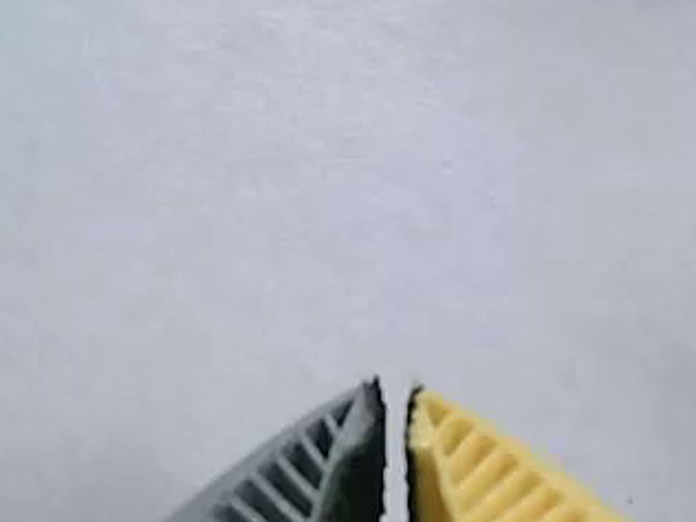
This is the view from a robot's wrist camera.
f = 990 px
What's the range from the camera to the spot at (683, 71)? 0.33 m.
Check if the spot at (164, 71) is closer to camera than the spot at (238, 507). No.
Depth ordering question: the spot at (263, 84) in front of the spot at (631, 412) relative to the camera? No.
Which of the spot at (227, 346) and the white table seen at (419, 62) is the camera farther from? The white table seen at (419, 62).
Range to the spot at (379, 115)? 0.33 m.
